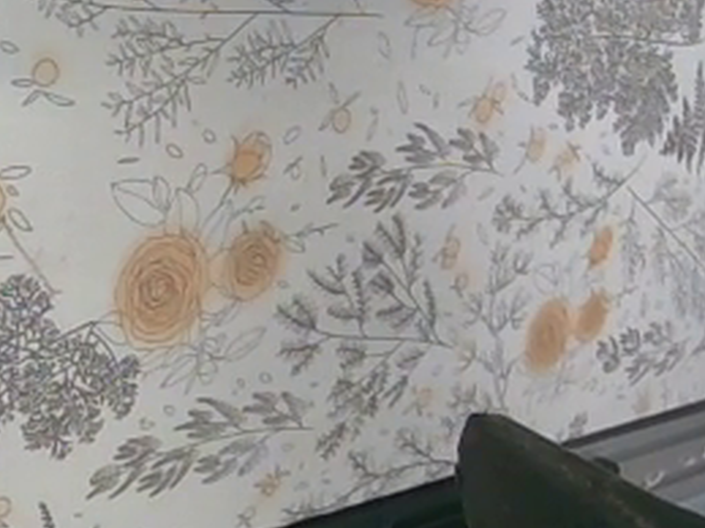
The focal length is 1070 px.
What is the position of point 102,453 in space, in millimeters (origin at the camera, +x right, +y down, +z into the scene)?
(-86, 65, 358)

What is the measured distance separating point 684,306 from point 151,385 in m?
0.400

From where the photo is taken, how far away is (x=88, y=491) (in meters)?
0.357

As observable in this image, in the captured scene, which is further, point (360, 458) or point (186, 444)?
point (360, 458)

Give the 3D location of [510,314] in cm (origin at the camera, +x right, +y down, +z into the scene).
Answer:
(7.3, 2.5, 53.1)

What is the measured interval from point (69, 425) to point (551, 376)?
301 millimetres

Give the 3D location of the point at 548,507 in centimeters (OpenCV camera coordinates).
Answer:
(2.1, 2.7, 12.3)

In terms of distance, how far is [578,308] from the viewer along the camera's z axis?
57.8 cm

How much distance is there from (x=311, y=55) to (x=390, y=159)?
0.064m

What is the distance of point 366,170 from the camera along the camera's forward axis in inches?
16.72

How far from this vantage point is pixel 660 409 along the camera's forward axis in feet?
2.254

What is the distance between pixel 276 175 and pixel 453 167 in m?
0.104

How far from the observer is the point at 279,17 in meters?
0.370

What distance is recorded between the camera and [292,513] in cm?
44.4

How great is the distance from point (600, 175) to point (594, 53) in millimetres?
64

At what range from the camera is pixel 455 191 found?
1.551ft

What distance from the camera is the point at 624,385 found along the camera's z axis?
25.28 inches

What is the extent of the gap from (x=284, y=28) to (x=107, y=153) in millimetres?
82

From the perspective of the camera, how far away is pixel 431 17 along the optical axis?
431 mm
